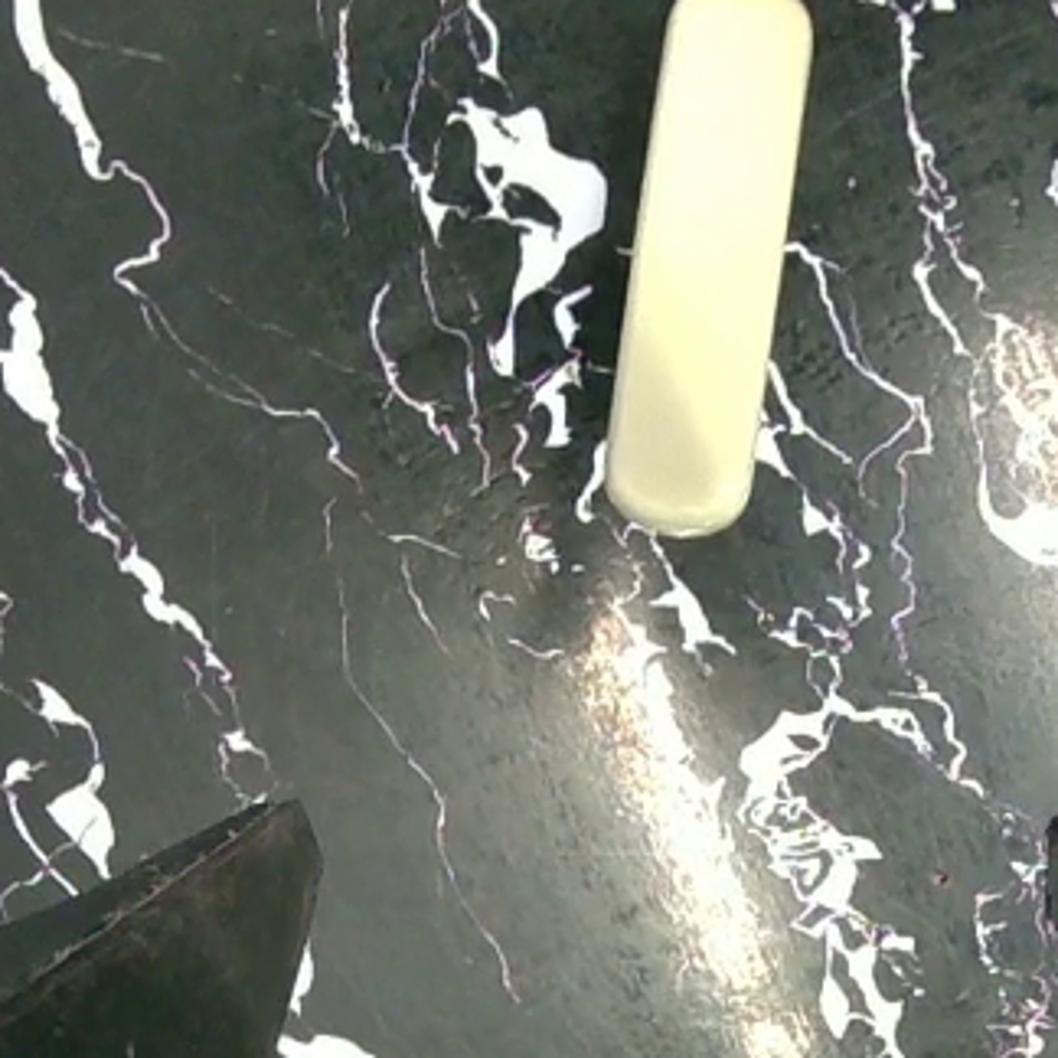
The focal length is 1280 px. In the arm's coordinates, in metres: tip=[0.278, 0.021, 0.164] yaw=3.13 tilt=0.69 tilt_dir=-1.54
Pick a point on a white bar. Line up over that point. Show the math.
White bar: at (736, 57)
Going straight down, the gripper lands at: (700, 639)
Error right in the picture ≈ 0.006 m
Error up in the picture ≈ 0.116 m
Picture right, in the arm's axes = (cos(yaw), sin(yaw)) = (cos(3.13), sin(3.13)) = (-1.000, 0.012)
Picture up, in the arm's axes = (-sin(yaw), cos(yaw)) = (-0.012, -1.000)
Move = error right × picture right + error up × picture up = 0.006 × (-1.000, 0.012) + 0.116 × (-0.012, -1.000) = (-0.007, -0.116) m
New position = tip + move = (0.278, 0.021) + (-0.007, -0.116) = (0.271, -0.095) m
Length of the move = √((-0.007)² + (-0.116)²) = 0.116 m
Lined up to begin with (within 0.02 m)? 0.116 ≥ 0.02, so no
